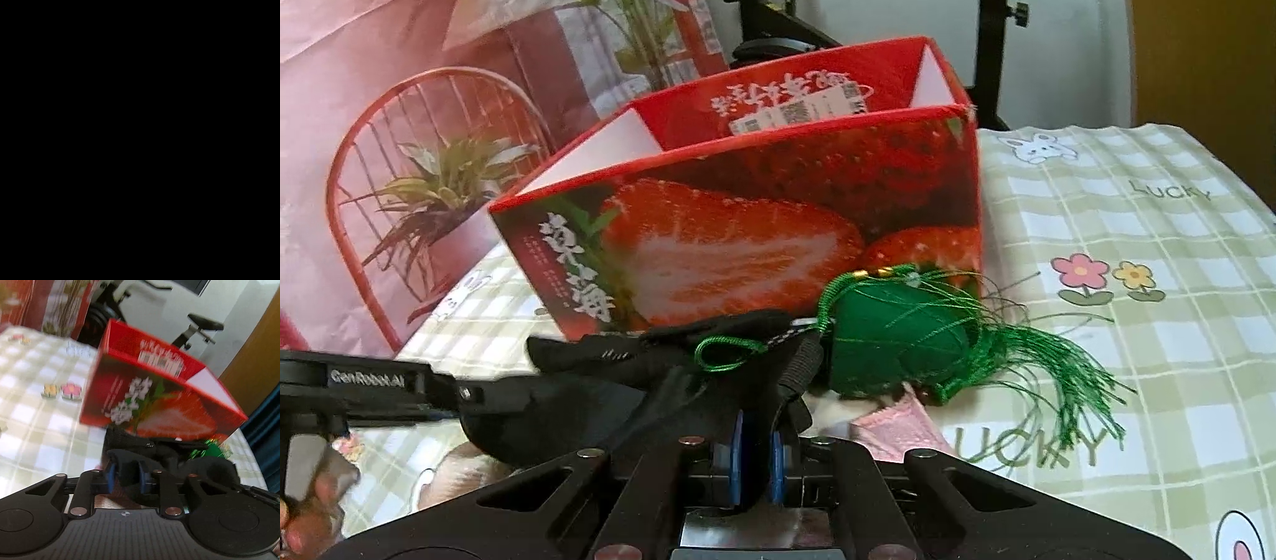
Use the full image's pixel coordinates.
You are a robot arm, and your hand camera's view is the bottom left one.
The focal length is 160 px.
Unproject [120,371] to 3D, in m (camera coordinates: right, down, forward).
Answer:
(-0.023, -0.060, 0.191)

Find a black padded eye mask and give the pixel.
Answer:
(210, 470)

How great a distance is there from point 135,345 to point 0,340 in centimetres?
39.1

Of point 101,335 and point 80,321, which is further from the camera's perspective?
point 101,335

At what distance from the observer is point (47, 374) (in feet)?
0.94

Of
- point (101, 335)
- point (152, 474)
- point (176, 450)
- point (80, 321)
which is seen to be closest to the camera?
point (152, 474)

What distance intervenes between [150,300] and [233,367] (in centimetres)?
84.9

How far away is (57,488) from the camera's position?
72mm

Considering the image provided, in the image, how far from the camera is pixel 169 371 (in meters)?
0.44

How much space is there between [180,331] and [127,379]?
1230 mm

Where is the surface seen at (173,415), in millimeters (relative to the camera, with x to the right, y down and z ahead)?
(52, -8, 254)

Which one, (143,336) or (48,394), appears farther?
(143,336)

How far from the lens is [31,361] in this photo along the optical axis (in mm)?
290

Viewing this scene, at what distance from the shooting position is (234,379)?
733 mm

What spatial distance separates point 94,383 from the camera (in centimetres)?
20.0

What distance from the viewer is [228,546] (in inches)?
1.39

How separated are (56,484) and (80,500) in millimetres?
22

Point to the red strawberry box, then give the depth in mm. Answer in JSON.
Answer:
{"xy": [162, 409], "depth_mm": 243}

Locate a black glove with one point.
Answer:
[128,439]

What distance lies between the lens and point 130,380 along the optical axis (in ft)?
0.66
